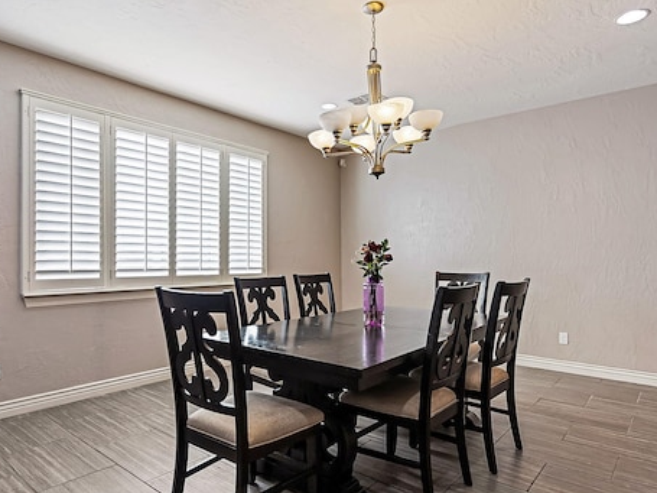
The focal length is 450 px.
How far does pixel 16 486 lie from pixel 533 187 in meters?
5.00

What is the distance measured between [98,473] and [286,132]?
166 inches

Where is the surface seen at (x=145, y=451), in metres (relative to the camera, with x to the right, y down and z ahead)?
(-1.11, 1.24, 2.61)

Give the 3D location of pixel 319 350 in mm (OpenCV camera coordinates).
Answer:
(-43, 467, 1992)

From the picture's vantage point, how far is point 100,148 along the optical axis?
3665mm

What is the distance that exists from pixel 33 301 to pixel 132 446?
142 centimetres

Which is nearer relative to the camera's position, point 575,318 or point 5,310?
point 5,310

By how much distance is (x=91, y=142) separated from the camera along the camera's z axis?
361 cm

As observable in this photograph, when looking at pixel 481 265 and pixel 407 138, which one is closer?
pixel 407 138

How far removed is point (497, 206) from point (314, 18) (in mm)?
3102

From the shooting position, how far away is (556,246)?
15.6 feet

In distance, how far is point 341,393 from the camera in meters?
2.41

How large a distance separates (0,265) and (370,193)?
4.29 metres

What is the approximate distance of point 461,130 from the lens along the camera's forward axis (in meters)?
5.36

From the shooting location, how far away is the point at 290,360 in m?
1.86

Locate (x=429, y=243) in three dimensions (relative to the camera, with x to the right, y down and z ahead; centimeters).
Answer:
(122, -3, 557)

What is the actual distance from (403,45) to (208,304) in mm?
2610

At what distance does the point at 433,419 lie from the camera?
6.76 feet

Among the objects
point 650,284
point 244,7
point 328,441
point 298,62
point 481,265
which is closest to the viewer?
point 328,441

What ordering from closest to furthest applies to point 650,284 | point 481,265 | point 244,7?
1. point 244,7
2. point 650,284
3. point 481,265

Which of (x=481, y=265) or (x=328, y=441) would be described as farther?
(x=481, y=265)

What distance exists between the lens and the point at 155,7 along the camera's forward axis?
278 cm

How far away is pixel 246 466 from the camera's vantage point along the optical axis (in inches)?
64.9
